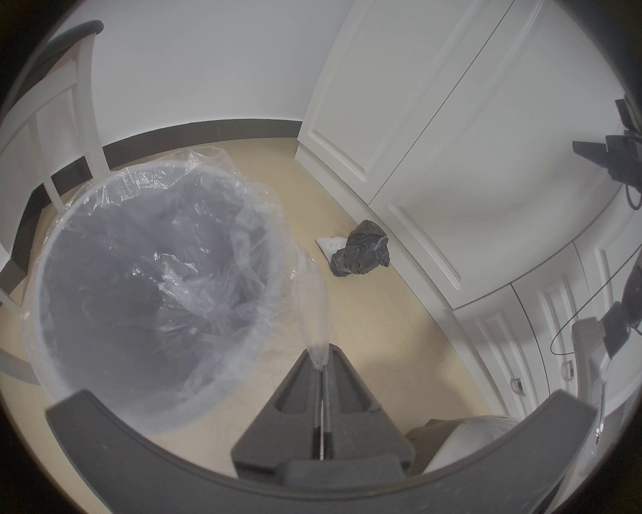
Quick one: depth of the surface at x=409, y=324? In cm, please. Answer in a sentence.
The z-distance from the camera to the surface at x=409, y=324 is 44.0 centimeters.
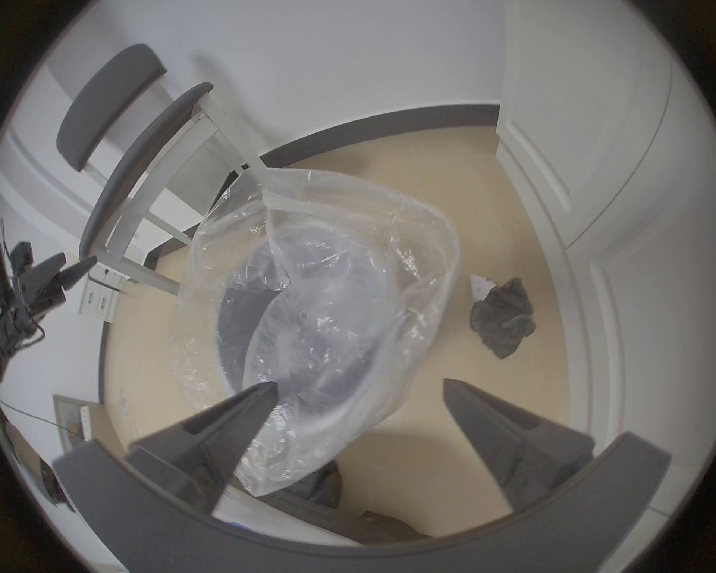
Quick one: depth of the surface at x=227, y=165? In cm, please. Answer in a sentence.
The z-distance from the camera to the surface at x=227, y=165 is 70.8 centimeters.
